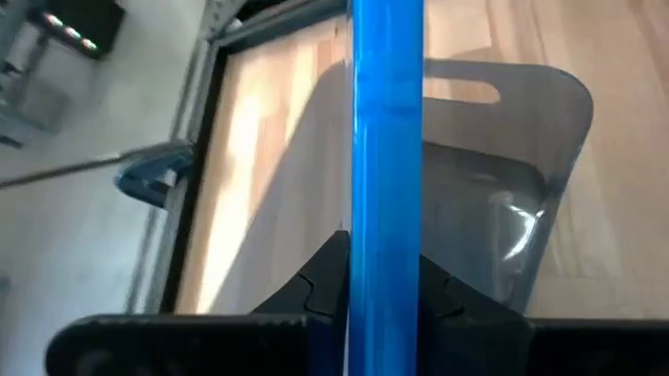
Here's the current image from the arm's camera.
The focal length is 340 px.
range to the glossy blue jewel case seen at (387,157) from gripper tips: 5.1 centimetres.
